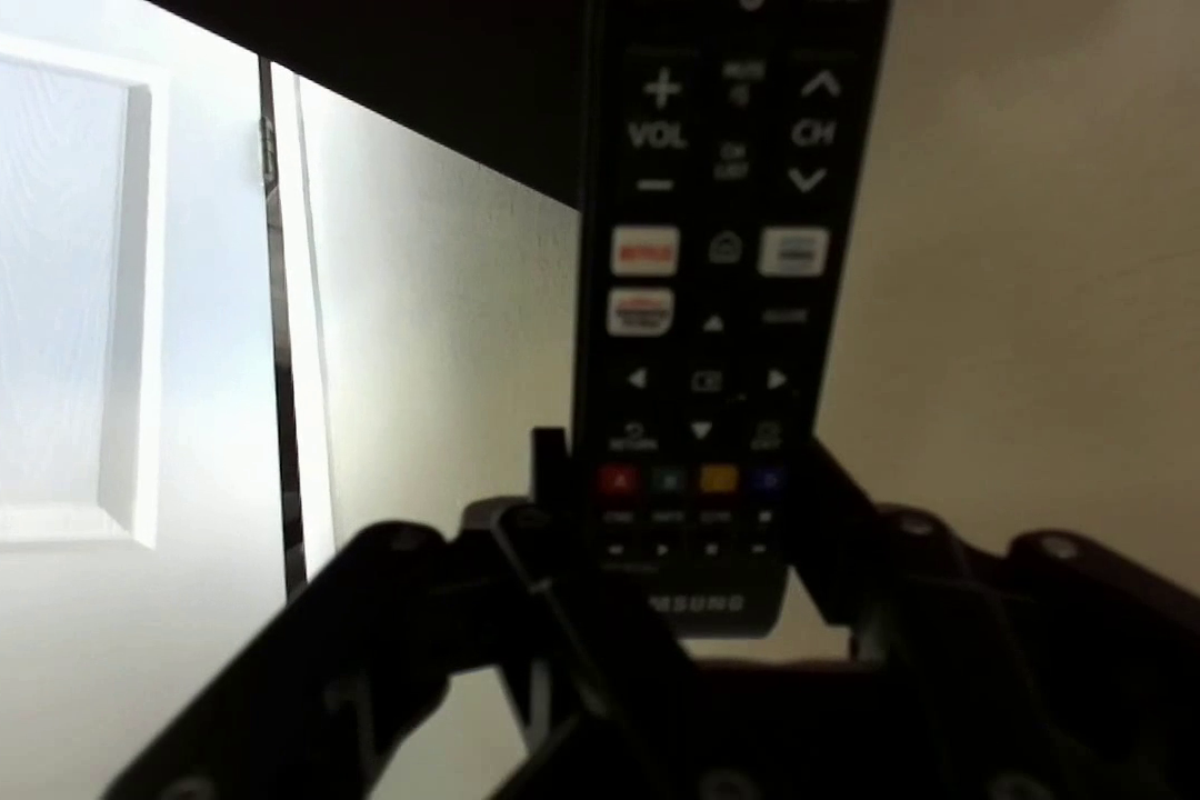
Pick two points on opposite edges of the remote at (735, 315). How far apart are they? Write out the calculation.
Physical span ~ 4.3 cm
Edge pixels: (578, 307), (831, 320)
Span in pixels = sqrt((831 - 578)**2 + (320 - 307)**2) = 253 px
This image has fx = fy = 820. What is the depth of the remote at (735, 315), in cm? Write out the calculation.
Depth = focal length * physical span / span in pixels = 820 * 4.3 / 253 = 13.9 cm
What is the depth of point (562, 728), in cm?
8.8
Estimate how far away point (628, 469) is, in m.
0.150
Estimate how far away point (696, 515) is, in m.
0.154
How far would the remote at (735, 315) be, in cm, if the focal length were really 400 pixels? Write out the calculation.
Depth = focal length * physical span / span in pixels = 400 * 4.3 / 253 = 6.8 cm
